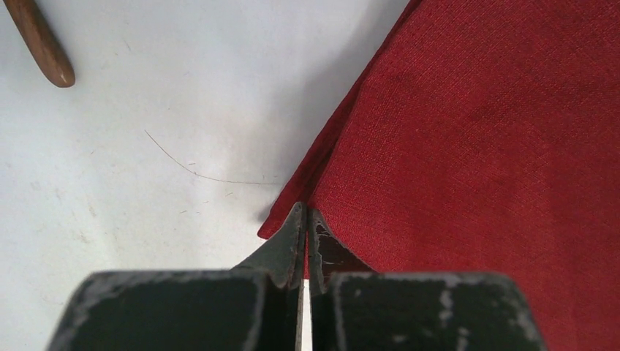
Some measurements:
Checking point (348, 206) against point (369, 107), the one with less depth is point (369, 107).
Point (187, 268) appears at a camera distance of 24 centimetres.
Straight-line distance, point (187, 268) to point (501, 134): 23 centimetres.
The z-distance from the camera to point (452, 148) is 17 centimetres.
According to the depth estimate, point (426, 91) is 15 centimetres from the camera.
